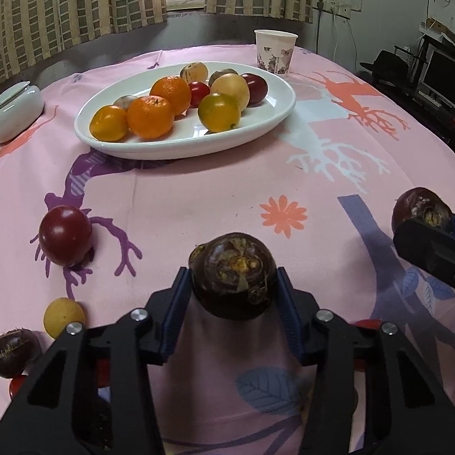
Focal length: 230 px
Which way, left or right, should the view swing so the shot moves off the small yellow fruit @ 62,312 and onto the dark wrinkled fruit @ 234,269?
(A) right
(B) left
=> A
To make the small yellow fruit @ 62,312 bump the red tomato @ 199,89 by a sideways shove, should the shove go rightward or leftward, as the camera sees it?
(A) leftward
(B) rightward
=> B
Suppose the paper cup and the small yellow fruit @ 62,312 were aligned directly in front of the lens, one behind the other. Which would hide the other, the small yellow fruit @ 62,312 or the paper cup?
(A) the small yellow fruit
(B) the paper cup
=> A
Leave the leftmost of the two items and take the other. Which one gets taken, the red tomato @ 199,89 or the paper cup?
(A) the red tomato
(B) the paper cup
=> B
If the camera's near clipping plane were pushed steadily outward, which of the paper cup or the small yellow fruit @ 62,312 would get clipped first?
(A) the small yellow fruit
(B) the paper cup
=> A
